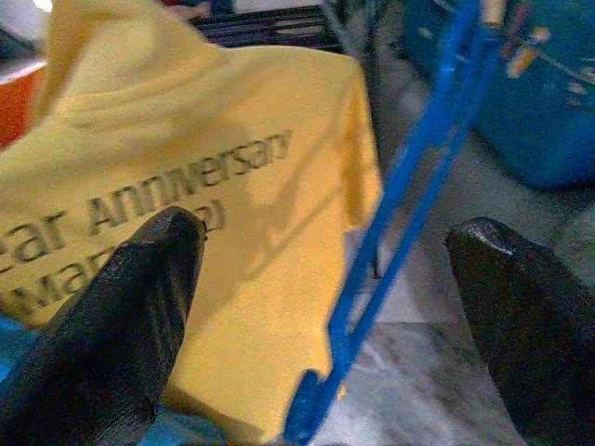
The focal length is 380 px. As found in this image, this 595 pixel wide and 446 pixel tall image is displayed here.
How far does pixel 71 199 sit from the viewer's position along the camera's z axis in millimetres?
203

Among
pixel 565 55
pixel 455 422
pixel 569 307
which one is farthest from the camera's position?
pixel 455 422

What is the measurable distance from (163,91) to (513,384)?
0.21 m

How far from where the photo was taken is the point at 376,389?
759mm

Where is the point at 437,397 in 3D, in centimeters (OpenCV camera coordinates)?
(26.9, 35.5, 73.9)

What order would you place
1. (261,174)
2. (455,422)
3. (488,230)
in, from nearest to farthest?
(488,230) → (261,174) → (455,422)

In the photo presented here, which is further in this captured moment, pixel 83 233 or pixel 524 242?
pixel 83 233

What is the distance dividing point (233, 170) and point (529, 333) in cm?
23.9

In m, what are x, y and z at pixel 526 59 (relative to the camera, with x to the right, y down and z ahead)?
(0.298, -0.214, 0.492)

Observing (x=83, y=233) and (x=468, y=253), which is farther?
(x=83, y=233)

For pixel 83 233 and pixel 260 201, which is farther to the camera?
pixel 260 201

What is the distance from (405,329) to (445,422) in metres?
0.20

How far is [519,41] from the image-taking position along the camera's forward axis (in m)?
0.50

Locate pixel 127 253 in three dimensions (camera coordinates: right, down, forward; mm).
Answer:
(-34, 6, 71)

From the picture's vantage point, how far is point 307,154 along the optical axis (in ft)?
1.08

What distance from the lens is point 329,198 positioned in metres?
0.37

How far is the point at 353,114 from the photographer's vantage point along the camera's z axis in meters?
0.36

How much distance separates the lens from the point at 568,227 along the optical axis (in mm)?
455

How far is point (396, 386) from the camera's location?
76.1cm

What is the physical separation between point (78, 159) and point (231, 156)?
0.10m

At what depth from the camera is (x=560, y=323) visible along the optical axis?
0.204 feet

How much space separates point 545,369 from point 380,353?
2.621ft
